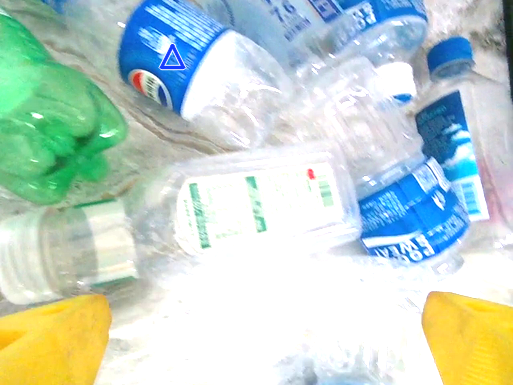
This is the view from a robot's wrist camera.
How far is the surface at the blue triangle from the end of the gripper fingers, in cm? 12.7
